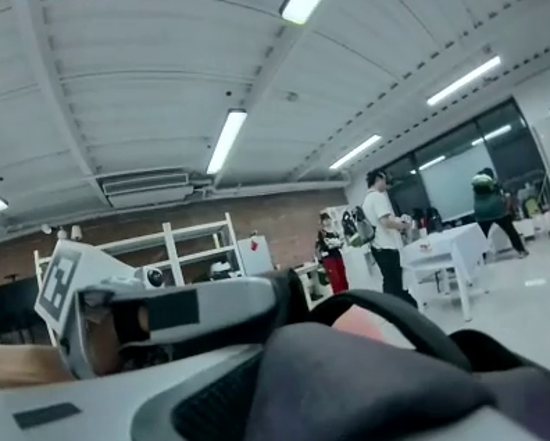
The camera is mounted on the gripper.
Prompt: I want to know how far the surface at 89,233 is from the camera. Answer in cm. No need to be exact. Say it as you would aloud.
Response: two hundred eighty-eight centimetres

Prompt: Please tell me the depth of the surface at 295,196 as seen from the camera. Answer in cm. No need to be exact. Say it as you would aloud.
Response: four hundred ninety-eight centimetres

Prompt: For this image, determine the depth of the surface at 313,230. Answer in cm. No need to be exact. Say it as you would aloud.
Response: four hundred ninety-four centimetres

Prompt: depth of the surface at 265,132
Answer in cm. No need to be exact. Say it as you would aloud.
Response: three hundred eleven centimetres

